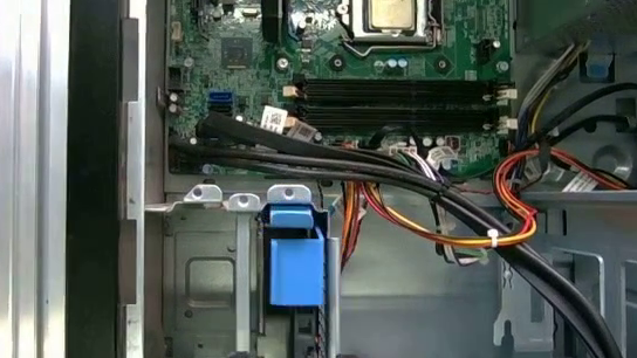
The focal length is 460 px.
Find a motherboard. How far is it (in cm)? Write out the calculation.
Pixel: (341, 23)
Endpoints: (169, 39), (509, 39)
Size in pixels = 509 - 169 = 340 px
True size ~ 24.2 cm
Depth = focal length * true size / size in pixels = 460 * 24.2 / 340 = 32.7 cm
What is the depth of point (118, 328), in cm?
16.7
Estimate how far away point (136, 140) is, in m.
0.173
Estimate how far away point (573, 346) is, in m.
0.276
